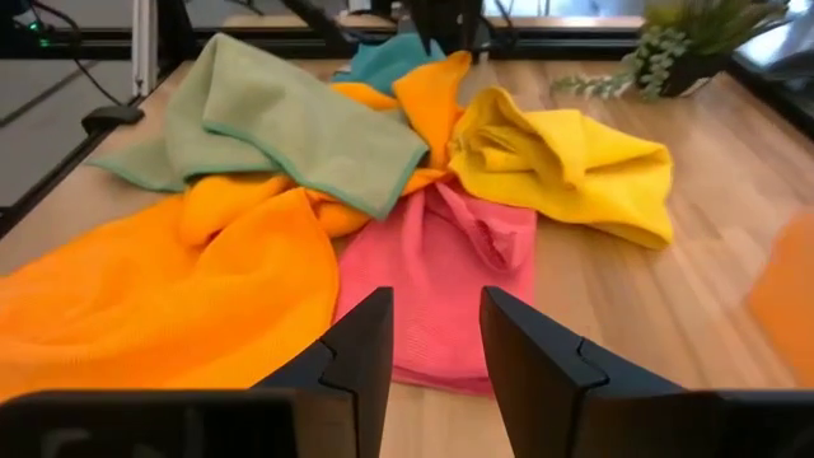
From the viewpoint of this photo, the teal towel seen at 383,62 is 498 millimetres away.
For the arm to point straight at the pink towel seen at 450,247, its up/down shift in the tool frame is 61 millimetres down.
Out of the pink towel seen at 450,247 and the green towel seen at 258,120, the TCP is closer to the pink towel.
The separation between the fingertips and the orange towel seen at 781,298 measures 256 millimetres.
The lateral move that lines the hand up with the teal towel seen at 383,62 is 37 millimetres left.
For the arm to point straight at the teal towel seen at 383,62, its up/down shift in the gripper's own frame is 71 millimetres up.
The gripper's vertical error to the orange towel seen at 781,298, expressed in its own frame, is 68 millimetres down.
